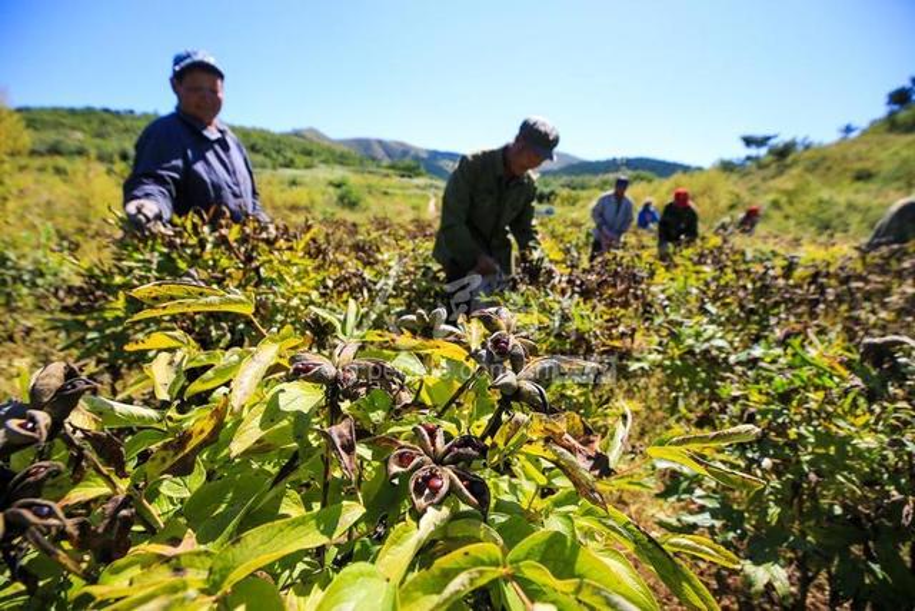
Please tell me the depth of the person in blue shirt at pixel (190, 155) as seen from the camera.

2847 mm

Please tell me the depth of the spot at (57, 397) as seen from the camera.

957 mm

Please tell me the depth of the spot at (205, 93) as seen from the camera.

2923 mm

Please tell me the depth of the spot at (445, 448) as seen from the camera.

1032 mm

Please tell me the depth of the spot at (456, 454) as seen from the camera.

1024 mm

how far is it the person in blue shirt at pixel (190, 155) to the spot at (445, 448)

2423 mm

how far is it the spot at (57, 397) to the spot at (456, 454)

663 mm

